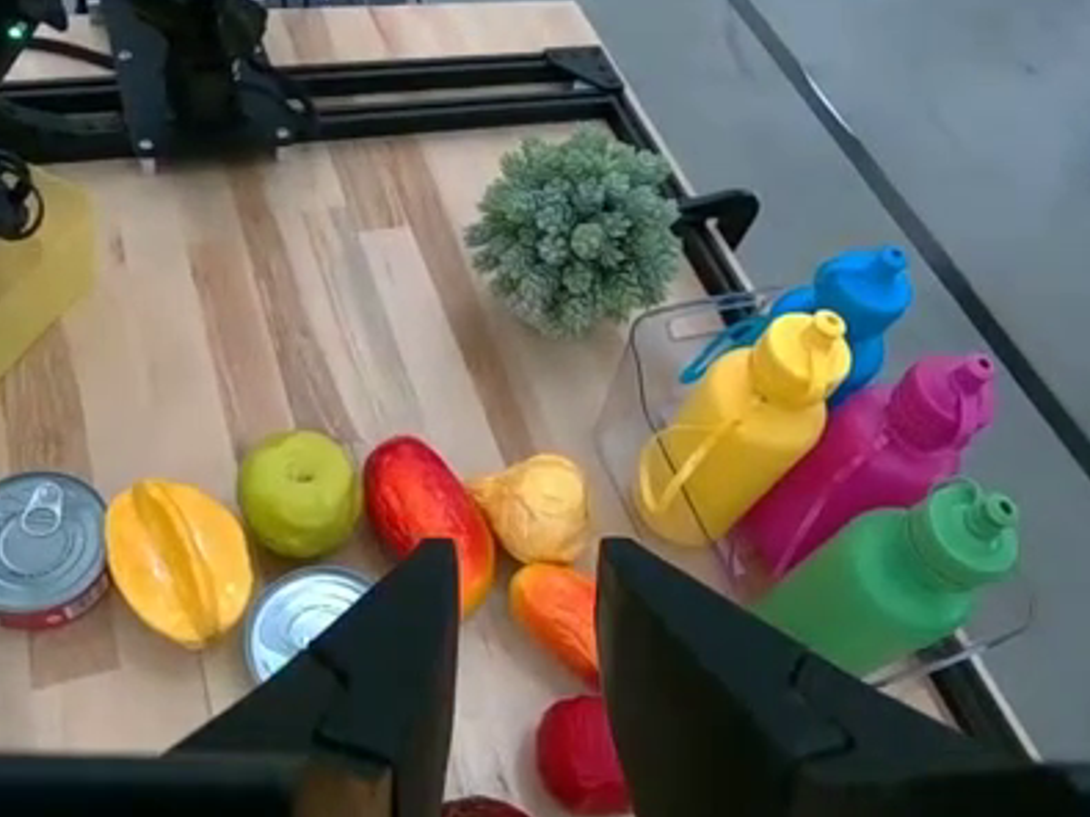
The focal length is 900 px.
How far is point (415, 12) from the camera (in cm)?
87.3
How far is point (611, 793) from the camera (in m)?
0.464
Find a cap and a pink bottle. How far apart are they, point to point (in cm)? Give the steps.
Cap: at (801, 362), depth ≈ 46.3 cm
Pink bottle: at (898, 434), depth ≈ 49.1 cm
Gap across the image ≈ 7.5 cm
Depth gap = 49.1 - 46.3 = 2.8 cm
Distance = sqrt(gap across the image^2 + depth gap^2) = sqrt(7.5^2 + 2.8^2) = 8.0 cm
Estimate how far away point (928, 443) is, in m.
0.480
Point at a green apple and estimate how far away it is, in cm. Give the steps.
Pixel: (296, 470)
Edges: (299, 431), (299, 556)
Size in pixels = 556 - 431 = 125 px
Physical size ≈ 7.2 cm
Distance = focal length * physical size / size in pixels = 900 * 7.2 / 125 = 51.8 cm
